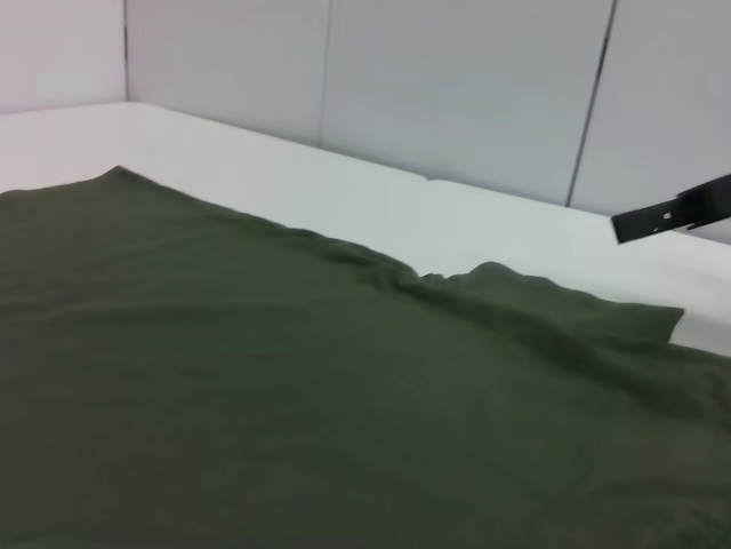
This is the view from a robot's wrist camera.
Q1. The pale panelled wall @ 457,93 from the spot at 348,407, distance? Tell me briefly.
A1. About 60.7 centimeters, straight-line.

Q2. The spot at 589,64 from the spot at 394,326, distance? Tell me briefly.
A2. About 48.4 centimeters, straight-line.

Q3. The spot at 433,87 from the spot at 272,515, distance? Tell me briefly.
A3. About 71.5 centimeters, straight-line.

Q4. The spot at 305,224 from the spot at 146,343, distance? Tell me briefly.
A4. About 28.7 centimeters, straight-line.

